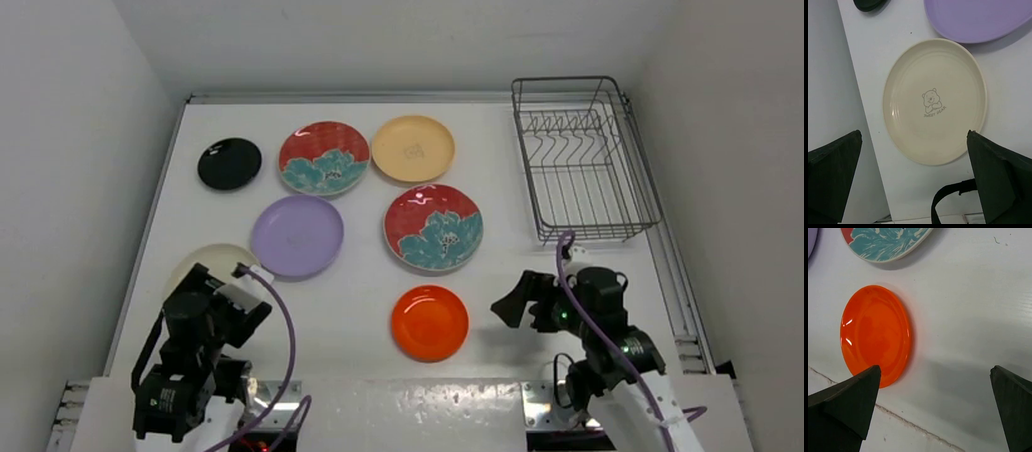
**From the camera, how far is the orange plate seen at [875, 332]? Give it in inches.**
Approximately 10.9 in.

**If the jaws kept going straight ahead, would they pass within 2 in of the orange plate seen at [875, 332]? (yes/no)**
No.

